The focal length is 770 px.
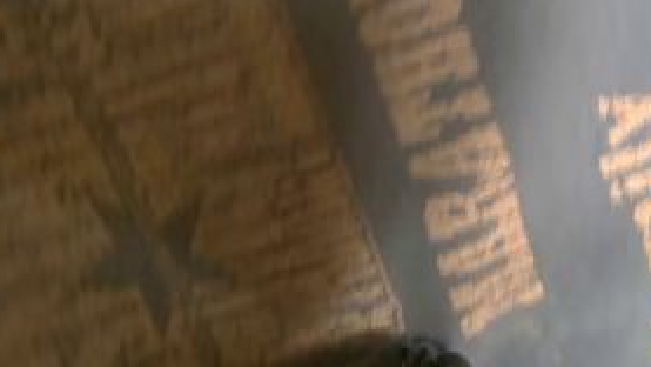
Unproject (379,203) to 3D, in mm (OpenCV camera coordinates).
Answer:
(7, 2, 95)

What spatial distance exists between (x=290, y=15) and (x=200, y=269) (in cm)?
3.3

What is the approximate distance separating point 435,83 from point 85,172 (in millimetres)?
42

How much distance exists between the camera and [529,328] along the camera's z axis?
9.9 cm

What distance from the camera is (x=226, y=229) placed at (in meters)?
0.096

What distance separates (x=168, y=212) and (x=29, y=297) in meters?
0.019

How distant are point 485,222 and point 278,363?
3.1 centimetres

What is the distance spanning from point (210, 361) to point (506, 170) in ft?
0.143

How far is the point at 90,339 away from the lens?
0.097 metres

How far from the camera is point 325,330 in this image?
99 millimetres

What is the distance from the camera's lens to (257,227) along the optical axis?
0.096 metres

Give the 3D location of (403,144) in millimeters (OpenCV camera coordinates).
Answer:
(10, -5, 93)

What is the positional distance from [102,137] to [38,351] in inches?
1.04

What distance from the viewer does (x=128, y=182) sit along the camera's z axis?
0.309 feet

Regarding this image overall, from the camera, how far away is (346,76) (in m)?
0.090

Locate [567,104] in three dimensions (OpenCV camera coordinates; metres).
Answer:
(0.030, -0.010, 0.091)

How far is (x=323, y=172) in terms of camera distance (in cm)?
9.4

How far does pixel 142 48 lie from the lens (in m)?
0.090
